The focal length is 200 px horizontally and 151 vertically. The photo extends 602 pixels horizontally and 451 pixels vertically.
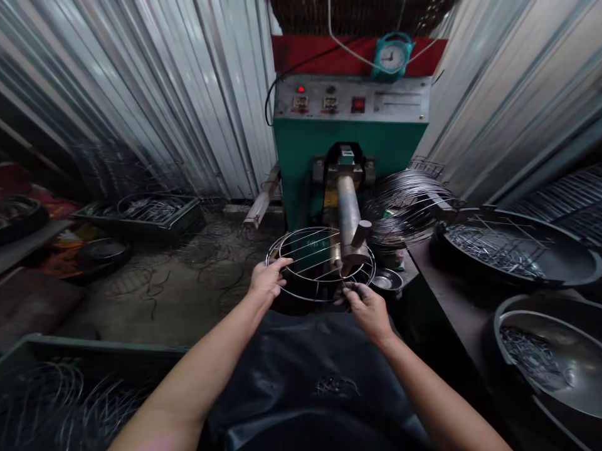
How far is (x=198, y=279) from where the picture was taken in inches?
48.02

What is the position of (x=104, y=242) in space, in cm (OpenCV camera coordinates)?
(-128.1, 15.1, 137.2)

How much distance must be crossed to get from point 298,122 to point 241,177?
967 millimetres

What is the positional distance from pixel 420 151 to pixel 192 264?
164.7cm

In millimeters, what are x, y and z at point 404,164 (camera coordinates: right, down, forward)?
(284, -222, 535)

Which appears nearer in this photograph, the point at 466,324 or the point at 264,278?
the point at 264,278

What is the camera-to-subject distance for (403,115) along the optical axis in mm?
441

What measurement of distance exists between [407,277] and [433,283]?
64.7 centimetres

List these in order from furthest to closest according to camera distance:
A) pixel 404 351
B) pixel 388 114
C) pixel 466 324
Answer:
pixel 466 324, pixel 388 114, pixel 404 351

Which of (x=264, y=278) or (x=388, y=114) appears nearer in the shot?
(x=264, y=278)

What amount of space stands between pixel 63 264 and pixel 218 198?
3.311 ft

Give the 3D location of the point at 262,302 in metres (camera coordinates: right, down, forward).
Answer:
(-0.066, 0.176, 0.344)

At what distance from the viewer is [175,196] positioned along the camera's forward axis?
136.3 centimetres

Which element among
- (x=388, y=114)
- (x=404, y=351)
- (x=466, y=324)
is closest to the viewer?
(x=404, y=351)

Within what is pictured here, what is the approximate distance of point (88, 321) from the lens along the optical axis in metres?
1.085

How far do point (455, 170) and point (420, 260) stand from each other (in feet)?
3.304

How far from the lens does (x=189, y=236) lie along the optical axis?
1.382 meters

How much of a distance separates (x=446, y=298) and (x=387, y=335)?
40.8cm

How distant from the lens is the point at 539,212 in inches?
40.85

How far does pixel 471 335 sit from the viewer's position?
1.549 ft

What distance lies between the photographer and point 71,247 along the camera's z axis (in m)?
1.306

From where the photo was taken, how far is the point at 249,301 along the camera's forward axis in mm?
338

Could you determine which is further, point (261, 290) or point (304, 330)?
point (304, 330)
